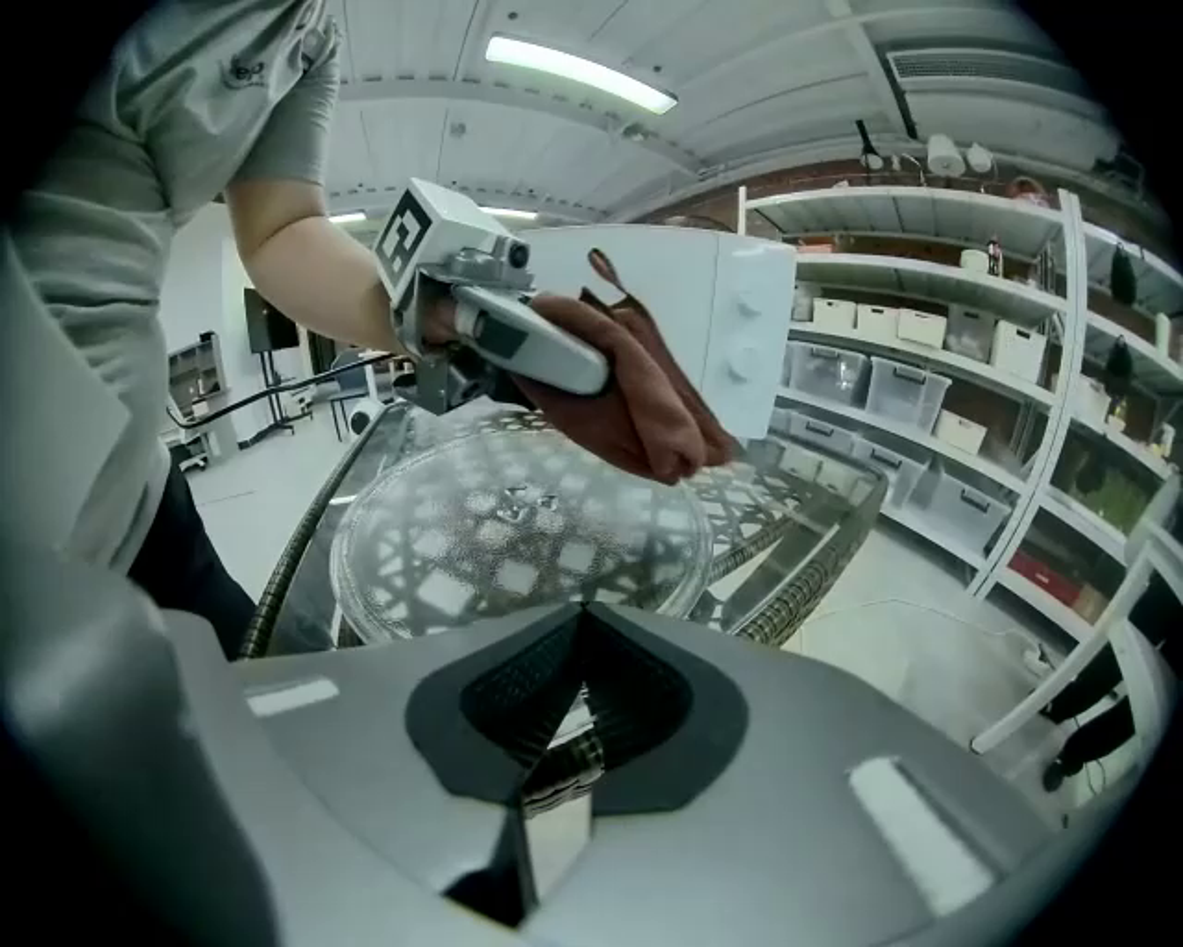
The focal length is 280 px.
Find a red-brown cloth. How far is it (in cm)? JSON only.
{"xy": [651, 426], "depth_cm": 13.1}
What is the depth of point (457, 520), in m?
0.189
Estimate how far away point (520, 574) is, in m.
0.152
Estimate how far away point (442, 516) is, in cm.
19.0
